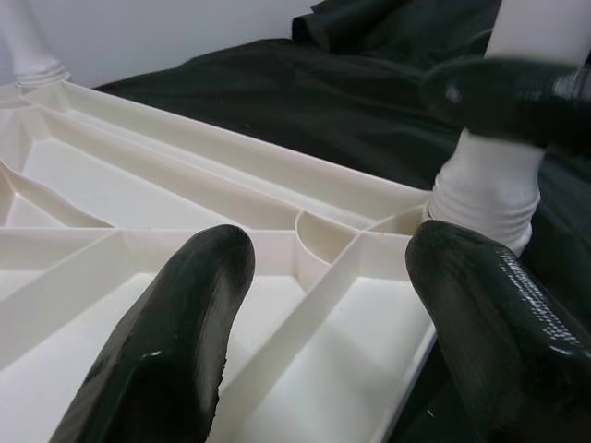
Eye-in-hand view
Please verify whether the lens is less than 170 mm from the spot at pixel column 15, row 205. nope
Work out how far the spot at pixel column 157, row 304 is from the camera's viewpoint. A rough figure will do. about 63 mm
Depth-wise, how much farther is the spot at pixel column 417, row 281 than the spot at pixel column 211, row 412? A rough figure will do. about 30 mm
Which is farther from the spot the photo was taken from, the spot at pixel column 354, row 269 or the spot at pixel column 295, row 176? the spot at pixel column 295, row 176
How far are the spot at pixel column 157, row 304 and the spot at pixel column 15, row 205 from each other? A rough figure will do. about 258 mm
